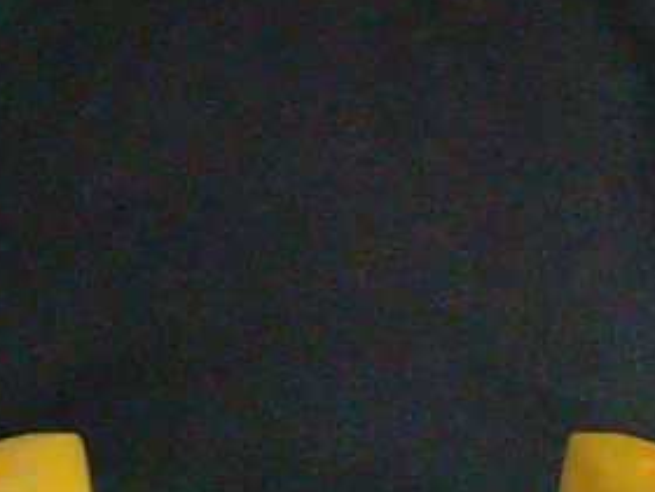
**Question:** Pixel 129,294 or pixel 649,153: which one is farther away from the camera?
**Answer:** Pixel 649,153

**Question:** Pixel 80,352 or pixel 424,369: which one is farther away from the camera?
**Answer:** Pixel 424,369

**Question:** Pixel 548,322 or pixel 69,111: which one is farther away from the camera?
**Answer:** Pixel 548,322

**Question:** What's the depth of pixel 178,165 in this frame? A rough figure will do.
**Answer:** 0.13 m

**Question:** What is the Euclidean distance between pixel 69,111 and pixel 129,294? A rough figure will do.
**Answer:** 0.03 m

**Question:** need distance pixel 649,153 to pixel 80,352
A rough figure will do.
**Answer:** 0.10 m

